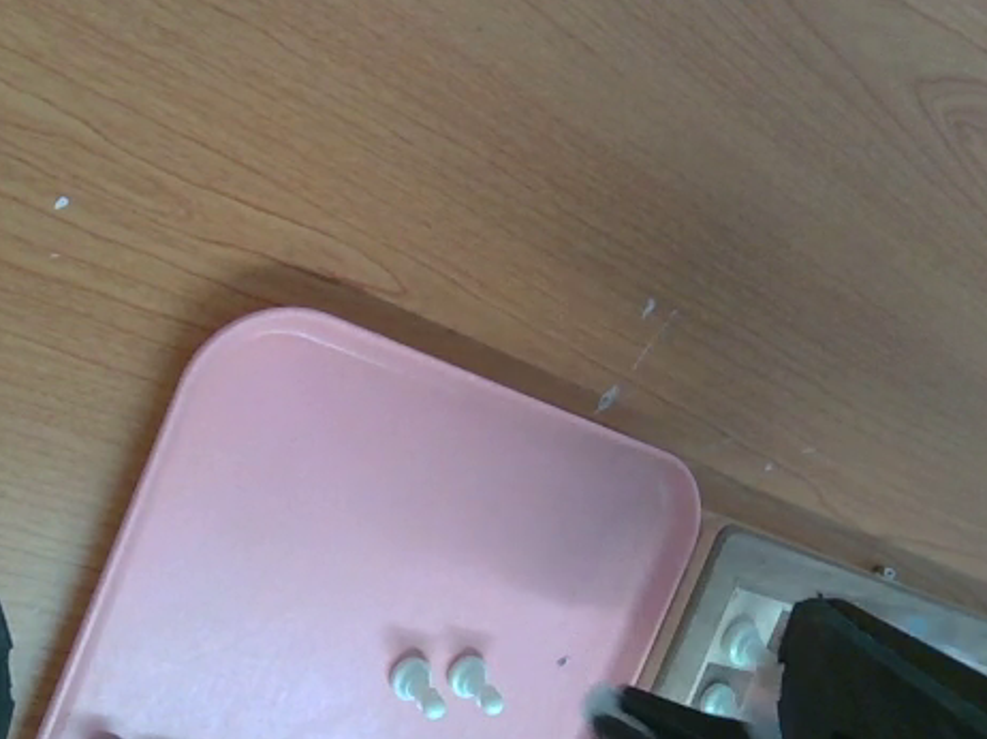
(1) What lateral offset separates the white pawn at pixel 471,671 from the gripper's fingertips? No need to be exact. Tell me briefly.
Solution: Roughly 1 inch right.
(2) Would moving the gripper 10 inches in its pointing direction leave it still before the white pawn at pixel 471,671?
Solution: no
